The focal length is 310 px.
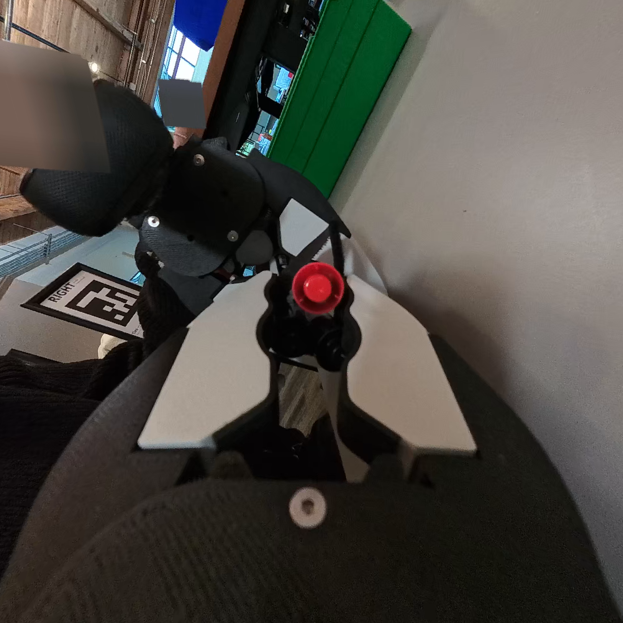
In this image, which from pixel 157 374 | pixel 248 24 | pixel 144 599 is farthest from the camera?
pixel 248 24

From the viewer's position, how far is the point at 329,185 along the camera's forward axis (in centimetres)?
43.4

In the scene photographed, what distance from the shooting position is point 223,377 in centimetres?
8.0

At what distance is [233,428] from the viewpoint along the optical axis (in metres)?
0.068

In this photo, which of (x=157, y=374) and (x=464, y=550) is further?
(x=157, y=374)

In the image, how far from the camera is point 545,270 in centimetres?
11.9

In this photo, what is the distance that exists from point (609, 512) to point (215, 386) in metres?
0.108

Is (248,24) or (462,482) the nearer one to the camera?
(462,482)

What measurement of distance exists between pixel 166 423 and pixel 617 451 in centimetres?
11.7

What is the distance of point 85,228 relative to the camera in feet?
0.299

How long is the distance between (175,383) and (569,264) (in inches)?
5.38

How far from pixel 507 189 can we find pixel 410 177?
0.107m

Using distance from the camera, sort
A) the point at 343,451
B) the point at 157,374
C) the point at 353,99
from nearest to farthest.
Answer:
the point at 157,374
the point at 343,451
the point at 353,99

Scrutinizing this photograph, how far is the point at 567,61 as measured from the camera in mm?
138

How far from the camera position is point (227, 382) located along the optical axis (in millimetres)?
78

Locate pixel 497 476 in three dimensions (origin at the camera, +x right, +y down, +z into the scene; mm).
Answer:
(36, 31, 61)

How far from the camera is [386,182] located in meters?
0.283

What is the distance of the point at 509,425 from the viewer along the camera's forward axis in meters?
0.071

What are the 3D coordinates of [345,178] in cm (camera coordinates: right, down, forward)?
(4.5, -18.0, 40.6)

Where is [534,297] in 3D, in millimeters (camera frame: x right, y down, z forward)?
(87, -6, 120)

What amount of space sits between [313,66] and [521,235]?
34.5cm

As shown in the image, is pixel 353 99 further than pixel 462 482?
Yes

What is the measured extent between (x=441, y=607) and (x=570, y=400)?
87mm
